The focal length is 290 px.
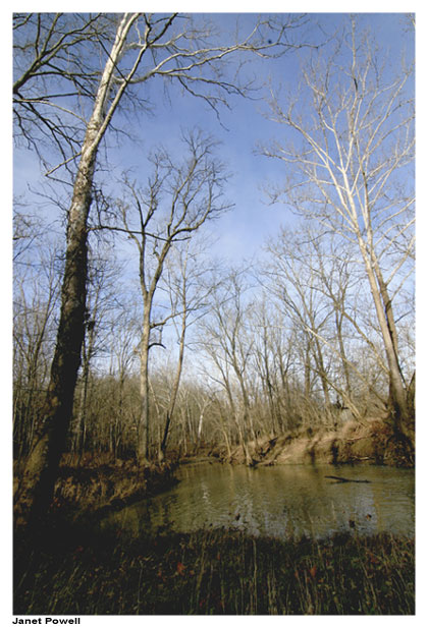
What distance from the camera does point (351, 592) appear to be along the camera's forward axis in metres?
3.12

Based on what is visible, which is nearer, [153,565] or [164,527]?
[153,565]

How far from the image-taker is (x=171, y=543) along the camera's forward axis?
16.4 ft

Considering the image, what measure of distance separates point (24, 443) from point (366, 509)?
51.8ft

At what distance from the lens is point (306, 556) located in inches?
160

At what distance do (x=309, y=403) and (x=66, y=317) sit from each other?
18397mm

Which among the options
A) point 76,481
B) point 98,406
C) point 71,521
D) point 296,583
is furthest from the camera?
point 98,406

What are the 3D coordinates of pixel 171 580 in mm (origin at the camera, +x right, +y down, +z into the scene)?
(-496, 3133, 3441)

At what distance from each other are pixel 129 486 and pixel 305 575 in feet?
26.6

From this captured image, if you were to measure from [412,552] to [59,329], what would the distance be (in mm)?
5609

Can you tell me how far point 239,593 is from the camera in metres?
3.23

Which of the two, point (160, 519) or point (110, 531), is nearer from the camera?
point (110, 531)

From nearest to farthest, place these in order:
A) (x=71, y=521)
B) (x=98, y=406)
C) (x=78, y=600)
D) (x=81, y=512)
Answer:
(x=78, y=600), (x=71, y=521), (x=81, y=512), (x=98, y=406)

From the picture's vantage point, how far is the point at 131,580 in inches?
133

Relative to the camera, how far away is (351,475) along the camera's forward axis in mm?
10766

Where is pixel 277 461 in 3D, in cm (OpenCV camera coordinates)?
(367, 852, 1692)

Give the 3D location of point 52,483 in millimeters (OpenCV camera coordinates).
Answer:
(-1917, 2019, 3480)

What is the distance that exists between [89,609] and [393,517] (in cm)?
588

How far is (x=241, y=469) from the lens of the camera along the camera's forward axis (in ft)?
54.4

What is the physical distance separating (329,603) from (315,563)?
95 cm

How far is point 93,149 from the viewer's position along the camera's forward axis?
4668 mm

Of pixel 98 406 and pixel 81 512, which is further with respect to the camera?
pixel 98 406

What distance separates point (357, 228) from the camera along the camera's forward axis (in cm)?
715
